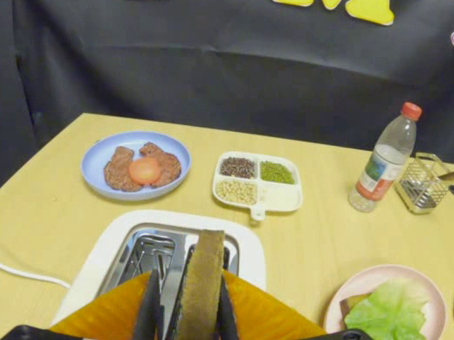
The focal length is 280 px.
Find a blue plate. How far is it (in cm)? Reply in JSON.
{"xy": [98, 157], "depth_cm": 52.8}
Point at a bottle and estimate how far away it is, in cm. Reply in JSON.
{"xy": [383, 162], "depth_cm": 39.6}
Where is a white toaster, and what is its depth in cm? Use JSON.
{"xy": [247, 242], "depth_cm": 19.4}
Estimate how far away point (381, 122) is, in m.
0.732
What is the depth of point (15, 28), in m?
0.631
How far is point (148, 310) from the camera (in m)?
0.097
